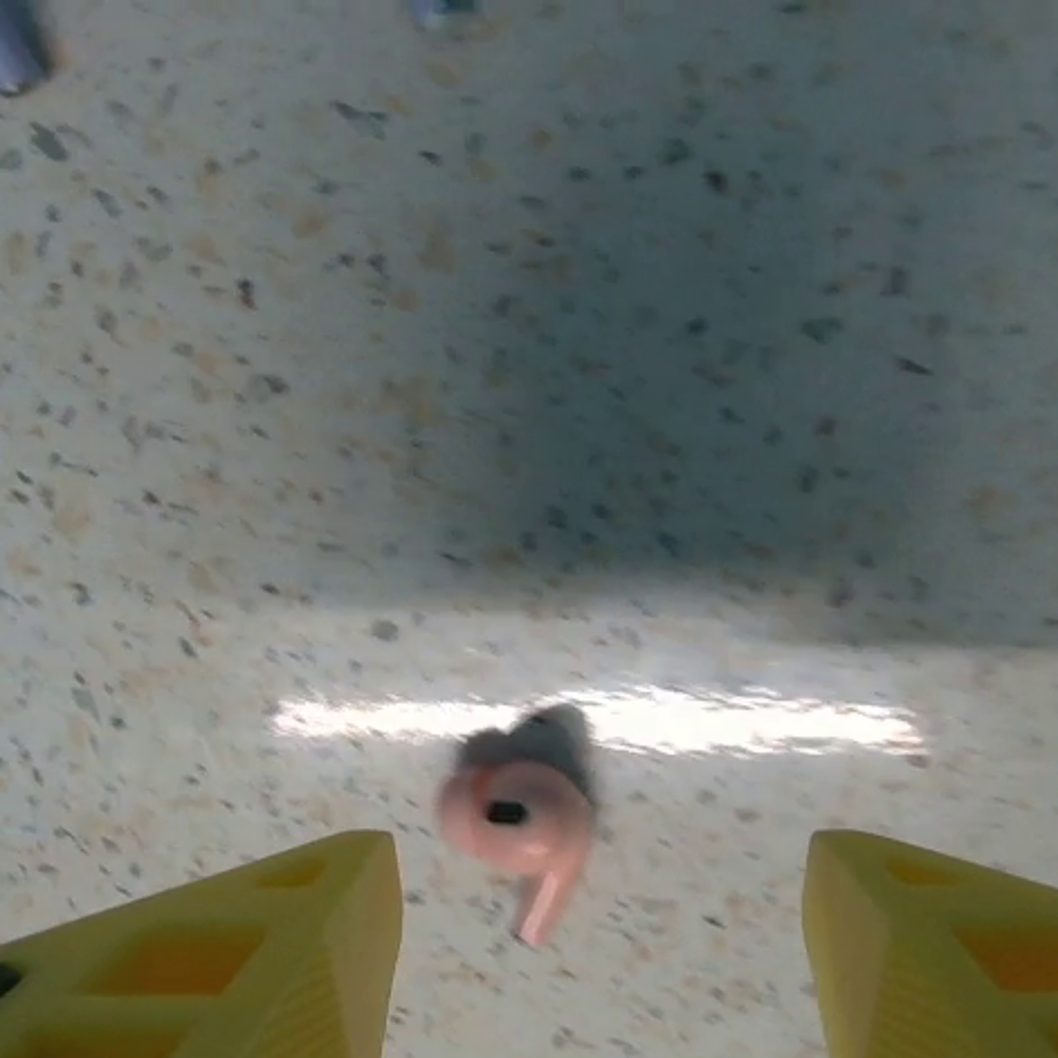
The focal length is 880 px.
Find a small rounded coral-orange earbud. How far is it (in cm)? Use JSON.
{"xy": [517, 814], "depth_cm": 11.6}
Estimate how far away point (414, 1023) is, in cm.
14.7
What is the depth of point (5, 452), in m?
0.122
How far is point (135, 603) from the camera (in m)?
0.127
